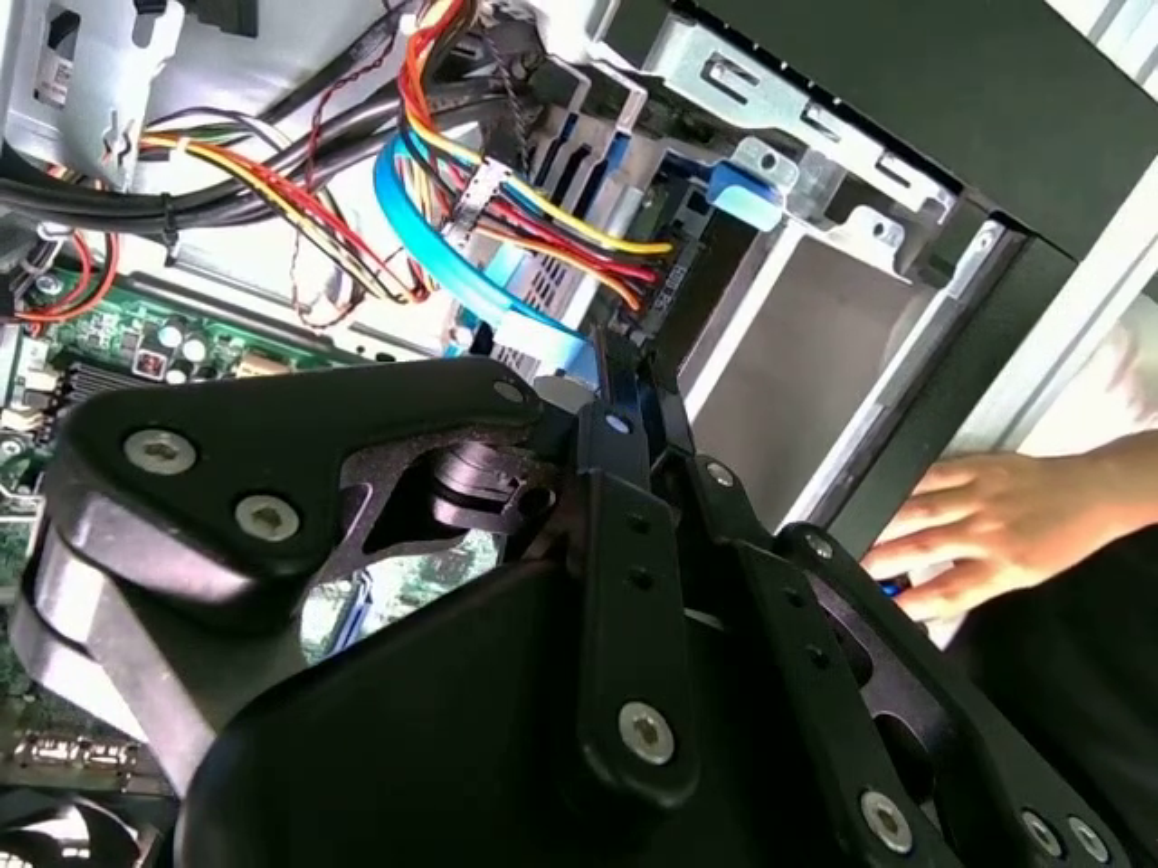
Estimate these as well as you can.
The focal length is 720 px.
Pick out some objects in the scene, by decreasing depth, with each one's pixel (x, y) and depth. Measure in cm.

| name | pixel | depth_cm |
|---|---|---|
| green circuit board | [125, 324] | 27.6 |
| black cable | [520, 131] | 26.1 |
| black cable | [42, 257] | 24.4 |
| black cable | [350, 138] | 22.1 |
| multicolored wire bundle | [321, 225] | 21.9 |
| silver metal bracket | [84, 75] | 20.2 |
| silver metal bracket | [751, 154] | 15.9 |
| multicolored wire bundle | [436, 167] | 15.2 |
| silver metal bracket | [699, 66] | 13.7 |

